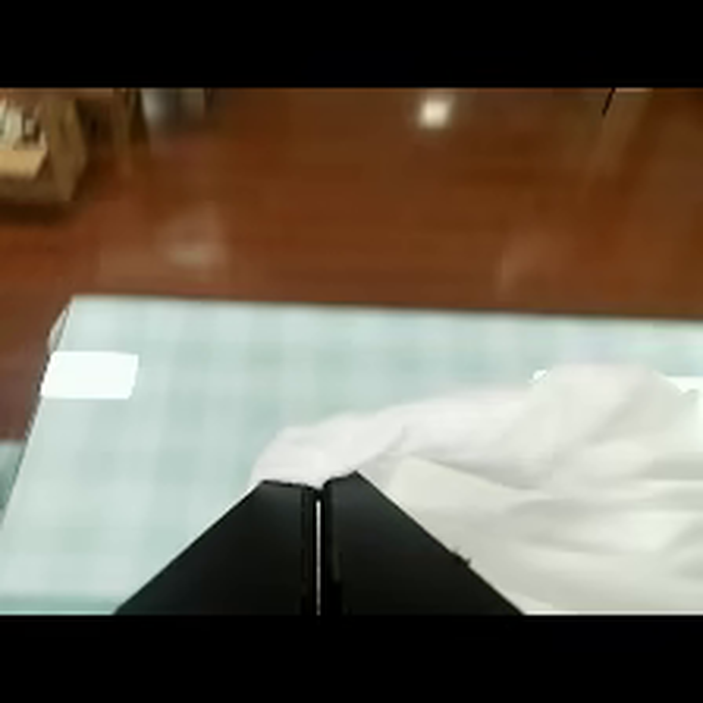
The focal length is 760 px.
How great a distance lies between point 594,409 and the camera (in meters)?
0.799

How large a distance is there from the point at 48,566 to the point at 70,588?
1.21 inches

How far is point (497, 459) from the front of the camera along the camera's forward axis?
75.4cm

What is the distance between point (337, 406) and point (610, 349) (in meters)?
0.325

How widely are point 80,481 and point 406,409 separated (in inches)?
13.19

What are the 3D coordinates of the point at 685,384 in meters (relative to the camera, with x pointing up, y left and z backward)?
(-0.023, -0.395, -0.829)

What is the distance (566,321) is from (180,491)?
1.589 feet

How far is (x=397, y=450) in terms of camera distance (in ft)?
2.491

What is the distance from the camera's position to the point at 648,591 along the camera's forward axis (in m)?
0.670

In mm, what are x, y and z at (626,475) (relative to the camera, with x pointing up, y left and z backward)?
(-111, -297, -749)

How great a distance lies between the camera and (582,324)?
885mm

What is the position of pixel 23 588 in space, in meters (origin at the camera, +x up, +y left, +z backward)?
(-0.198, 0.267, -0.663)

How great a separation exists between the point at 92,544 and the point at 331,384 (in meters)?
0.289

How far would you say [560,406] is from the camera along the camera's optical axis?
80.0cm

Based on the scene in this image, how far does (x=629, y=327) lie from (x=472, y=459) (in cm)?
28.3

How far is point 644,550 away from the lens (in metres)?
0.696

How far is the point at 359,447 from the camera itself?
759mm

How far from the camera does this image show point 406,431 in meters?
0.774
